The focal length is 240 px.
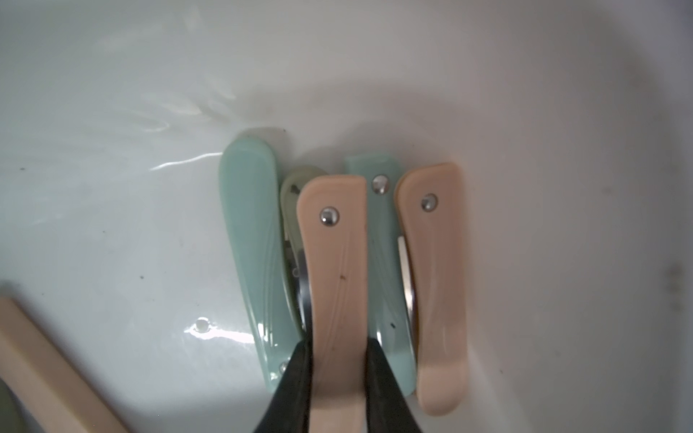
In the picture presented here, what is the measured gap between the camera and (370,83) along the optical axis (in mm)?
89

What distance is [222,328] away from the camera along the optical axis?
0.351 ft

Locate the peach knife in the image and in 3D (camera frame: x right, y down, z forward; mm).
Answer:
(333, 262), at (-1, 14, 79)

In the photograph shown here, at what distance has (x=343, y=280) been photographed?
0.080m

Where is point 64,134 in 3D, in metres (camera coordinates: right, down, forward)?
(-0.102, -0.029, 0.090)

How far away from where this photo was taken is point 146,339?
0.107 m

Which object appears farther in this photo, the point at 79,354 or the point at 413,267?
the point at 79,354

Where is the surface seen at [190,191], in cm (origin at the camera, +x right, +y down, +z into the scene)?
(-5.7, -0.9, 9.5)

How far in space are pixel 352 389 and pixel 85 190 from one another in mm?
121

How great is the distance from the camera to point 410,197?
8.1cm

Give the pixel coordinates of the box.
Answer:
(112, 93)

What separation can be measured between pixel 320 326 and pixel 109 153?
0.323 ft

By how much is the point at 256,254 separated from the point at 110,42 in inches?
3.38

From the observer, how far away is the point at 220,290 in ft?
0.340

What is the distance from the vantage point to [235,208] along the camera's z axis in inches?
3.49

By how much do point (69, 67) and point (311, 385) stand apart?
0.134 meters

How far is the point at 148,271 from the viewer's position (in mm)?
101

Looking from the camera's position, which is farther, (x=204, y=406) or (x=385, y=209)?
(x=204, y=406)
